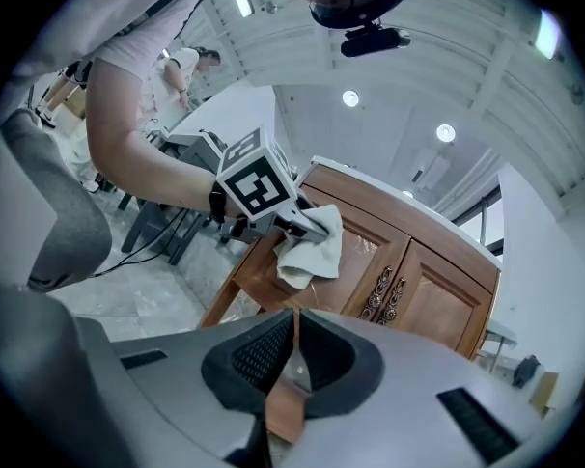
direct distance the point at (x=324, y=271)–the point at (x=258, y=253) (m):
0.15
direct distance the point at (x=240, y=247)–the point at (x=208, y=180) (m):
1.17
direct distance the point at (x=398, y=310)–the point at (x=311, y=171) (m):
0.37
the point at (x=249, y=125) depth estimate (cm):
341
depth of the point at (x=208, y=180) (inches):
7
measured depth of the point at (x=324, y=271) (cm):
26
